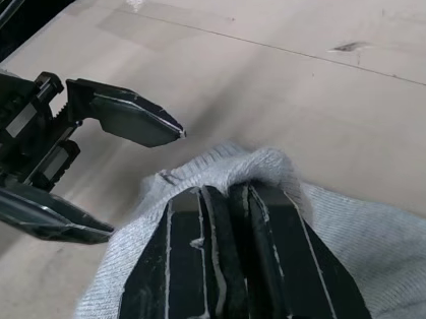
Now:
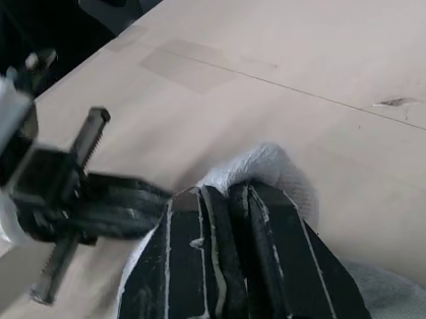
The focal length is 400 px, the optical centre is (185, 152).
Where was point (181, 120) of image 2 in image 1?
[138, 79]
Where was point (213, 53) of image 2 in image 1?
[171, 10]
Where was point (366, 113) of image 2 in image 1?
[320, 60]
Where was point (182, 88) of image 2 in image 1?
[140, 48]
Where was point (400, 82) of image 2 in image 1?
[354, 28]
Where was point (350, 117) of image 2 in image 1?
[304, 65]
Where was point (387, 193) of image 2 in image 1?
[338, 137]
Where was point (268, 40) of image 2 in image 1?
out of view
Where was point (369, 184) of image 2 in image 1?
[321, 129]
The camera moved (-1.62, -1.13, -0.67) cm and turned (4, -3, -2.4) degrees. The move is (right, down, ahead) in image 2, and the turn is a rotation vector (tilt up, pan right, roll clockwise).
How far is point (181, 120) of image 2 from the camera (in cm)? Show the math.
Same point in image 1: (138, 79)
Lens distortion: small
Corrected for the turn = (138, 79) rotated by (-4, 3, 2.4) degrees = (162, 106)
Disparity in x = 162 - 181 = -19 px
Pixels from centre = 162 - 185 = -23 px
Depth = (focal length · move right - pixels from centre · move ahead) / disparity = (400 · (-1.62) - (-23) · (-0.67)) / (-19) = (-648 - 15.41) / (-19) = -663.41 / (-19) = 34.9 cm
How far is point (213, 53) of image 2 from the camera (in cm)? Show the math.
Same point in image 1: (171, 10)
Lens distortion: small
Corrected for the turn = (171, 10) rotated by (-4, 3, 2.4) degrees = (197, 41)
Disparity in x = 197 - 213 = -16 px
Pixels from centre = 197 - 185 = 12 px
Depth = (focal length · move right - pixels from centre · move ahead) / disparity = (400 · (-1.62) - 12 · (-0.67)) / (-16) = (-648 - (-8.04)) / (-16) = -639.96 / (-16) = 40.0 cm
